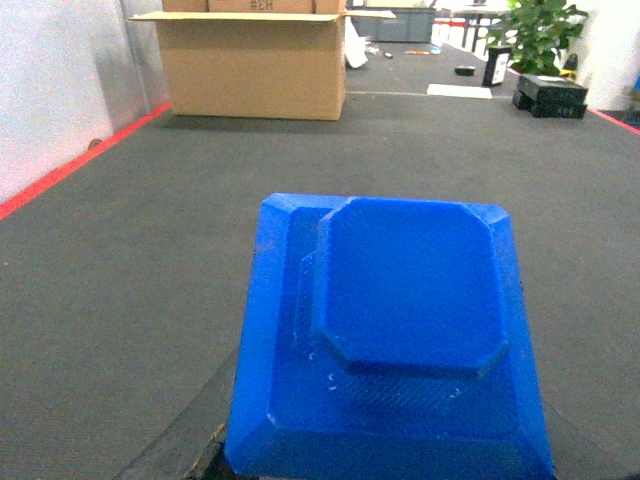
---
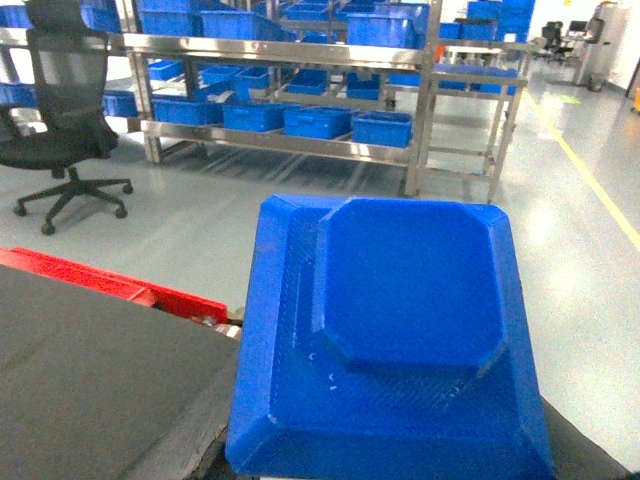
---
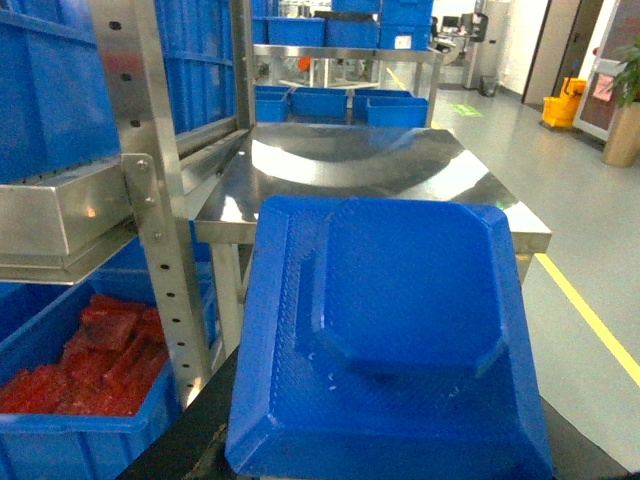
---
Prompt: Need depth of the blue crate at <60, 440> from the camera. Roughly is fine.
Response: The depth is 24 inches.

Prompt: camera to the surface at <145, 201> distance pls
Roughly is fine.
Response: Looks like 20 inches.

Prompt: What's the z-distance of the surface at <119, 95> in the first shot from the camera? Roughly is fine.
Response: It's roughly 40 inches from the lens.

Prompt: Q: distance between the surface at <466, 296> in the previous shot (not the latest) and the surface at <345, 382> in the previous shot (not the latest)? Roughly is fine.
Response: It's about 1 inch.

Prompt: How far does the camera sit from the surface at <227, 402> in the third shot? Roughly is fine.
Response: Roughly 3 inches from the viewpoint.

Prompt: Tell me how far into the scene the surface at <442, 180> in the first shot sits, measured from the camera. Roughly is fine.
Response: Roughly 30 inches from the viewpoint.

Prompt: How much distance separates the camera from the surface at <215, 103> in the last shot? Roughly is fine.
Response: I'd estimate 40 inches.

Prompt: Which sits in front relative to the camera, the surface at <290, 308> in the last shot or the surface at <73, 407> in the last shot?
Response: It looks like the surface at <290, 308> in the last shot is nearer.

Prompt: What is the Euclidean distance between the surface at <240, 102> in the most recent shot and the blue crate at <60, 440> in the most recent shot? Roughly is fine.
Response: Around 33 inches.

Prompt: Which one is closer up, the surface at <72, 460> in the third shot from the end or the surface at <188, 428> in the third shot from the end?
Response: Should be the surface at <188, 428> in the third shot from the end.

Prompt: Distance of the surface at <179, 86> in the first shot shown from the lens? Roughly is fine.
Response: Somewhere near 42 inches.

